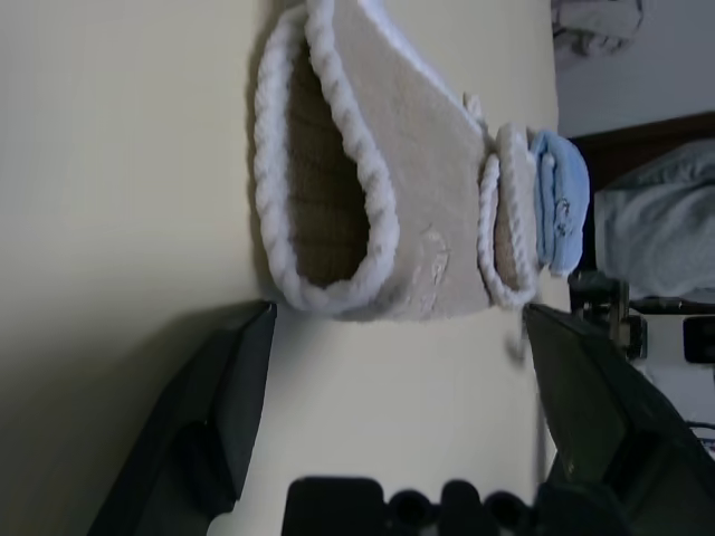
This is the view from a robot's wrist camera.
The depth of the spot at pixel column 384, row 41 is 17.1 cm.
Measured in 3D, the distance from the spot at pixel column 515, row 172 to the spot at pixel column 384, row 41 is 14.4 cm.
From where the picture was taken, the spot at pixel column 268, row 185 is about 12.2 cm away.
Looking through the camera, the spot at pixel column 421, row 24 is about 24.8 cm away.
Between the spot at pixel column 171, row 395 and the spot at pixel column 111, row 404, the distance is 2.0 cm.
